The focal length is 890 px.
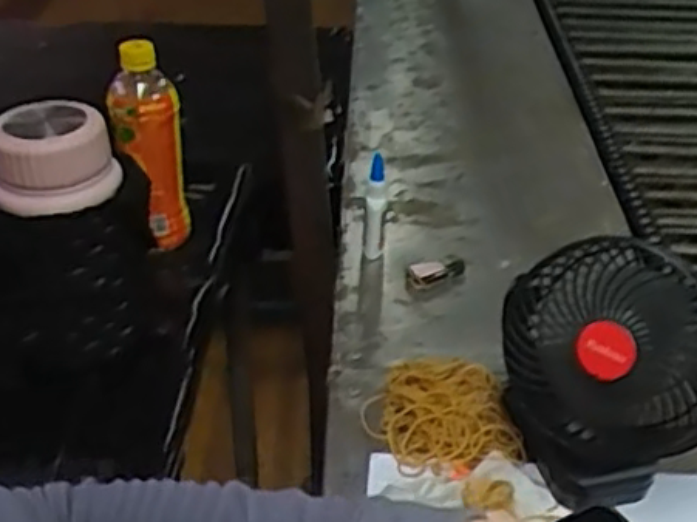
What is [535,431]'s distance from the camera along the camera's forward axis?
590mm

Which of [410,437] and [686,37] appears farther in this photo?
[686,37]

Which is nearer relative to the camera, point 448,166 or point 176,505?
point 176,505

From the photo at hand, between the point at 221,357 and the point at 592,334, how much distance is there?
1.185m

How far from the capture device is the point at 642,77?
4.127 feet

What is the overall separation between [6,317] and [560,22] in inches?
38.00

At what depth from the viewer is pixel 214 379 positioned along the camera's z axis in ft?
5.563

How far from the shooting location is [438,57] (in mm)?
1186

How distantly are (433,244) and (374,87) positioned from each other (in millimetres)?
353

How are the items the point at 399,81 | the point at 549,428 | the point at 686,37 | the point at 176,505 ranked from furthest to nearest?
1. the point at 686,37
2. the point at 399,81
3. the point at 549,428
4. the point at 176,505

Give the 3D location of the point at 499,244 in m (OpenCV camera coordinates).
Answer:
(0.161, -0.017, 0.937)

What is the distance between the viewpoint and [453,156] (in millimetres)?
1006

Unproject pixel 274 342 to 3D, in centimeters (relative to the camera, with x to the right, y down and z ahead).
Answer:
(-13.9, 15.3, 167.2)

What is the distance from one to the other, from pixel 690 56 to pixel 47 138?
102.7cm

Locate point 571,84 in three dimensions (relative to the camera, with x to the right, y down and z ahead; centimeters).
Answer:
(28.2, -22.4, 111.2)

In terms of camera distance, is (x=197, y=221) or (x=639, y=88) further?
(x=639, y=88)

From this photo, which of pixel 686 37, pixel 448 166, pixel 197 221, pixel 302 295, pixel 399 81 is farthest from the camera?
pixel 302 295

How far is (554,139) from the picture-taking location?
1.017 metres

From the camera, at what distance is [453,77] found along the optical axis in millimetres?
1137

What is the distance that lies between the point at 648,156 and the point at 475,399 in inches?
20.71

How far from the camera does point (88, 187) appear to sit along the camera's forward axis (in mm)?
664

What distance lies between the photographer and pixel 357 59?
4.122ft

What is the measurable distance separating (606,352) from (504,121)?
545 mm
